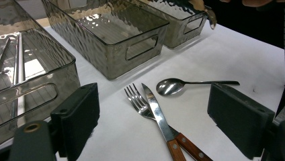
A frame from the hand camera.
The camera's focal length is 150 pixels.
**Under 57 centimeters from the camera, the fork at (139, 101)?**
Yes.

**For this image, determine the depth of the surface at (14, 90). [centimeters] Reply in plain English.**
Looks like 14.7 centimeters.

**depth of the spoon at (171, 86)
[centimeters] Reply in plain English.**
The spoon at (171, 86) sits about 26.5 centimeters away.

**Distance, the knife at (156, 111) to the spoon at (171, 86) (centimeters)? Reply in plain English.**
roughly 6.2 centimeters

